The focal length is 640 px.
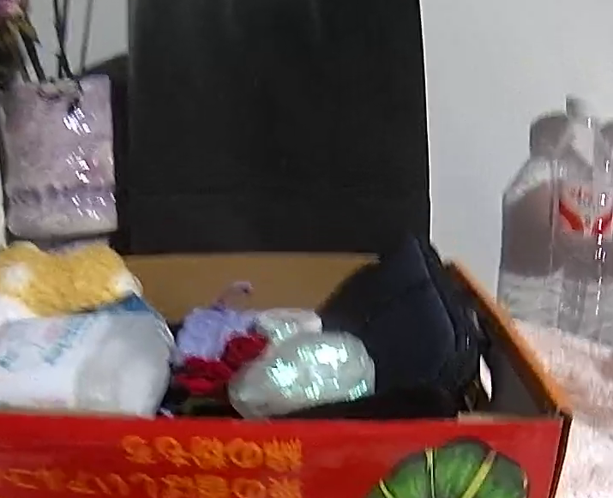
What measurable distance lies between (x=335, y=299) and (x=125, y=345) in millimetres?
159

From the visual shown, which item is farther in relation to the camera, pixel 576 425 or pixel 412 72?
pixel 412 72

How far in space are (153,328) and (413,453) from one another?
5.86 inches

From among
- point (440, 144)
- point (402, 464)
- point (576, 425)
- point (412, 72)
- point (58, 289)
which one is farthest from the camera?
point (440, 144)

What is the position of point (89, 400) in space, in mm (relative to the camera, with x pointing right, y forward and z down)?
(-87, 240, 60)

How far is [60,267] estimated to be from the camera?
356mm

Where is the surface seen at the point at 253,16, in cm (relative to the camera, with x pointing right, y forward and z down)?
(-3.4, 50.1, -19.3)

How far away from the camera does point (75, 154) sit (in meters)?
0.532

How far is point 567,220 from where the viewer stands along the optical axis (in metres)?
0.524

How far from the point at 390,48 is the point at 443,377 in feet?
0.969

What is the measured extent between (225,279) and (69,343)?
152 mm

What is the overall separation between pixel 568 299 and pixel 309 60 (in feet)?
1.035

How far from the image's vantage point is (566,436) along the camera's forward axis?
0.188 metres

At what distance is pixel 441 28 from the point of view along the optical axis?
55.9cm

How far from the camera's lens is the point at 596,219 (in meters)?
0.517

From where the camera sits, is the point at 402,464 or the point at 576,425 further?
the point at 576,425

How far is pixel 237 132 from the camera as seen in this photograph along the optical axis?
511 mm

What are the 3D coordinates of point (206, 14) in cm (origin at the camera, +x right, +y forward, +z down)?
(-7.3, 50.9, -20.0)

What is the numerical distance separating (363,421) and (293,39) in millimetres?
378

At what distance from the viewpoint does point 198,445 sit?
188mm

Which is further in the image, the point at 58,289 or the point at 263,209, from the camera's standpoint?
the point at 263,209

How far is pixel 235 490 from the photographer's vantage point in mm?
191

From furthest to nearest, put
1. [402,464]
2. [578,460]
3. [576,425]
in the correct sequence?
1. [576,425]
2. [578,460]
3. [402,464]
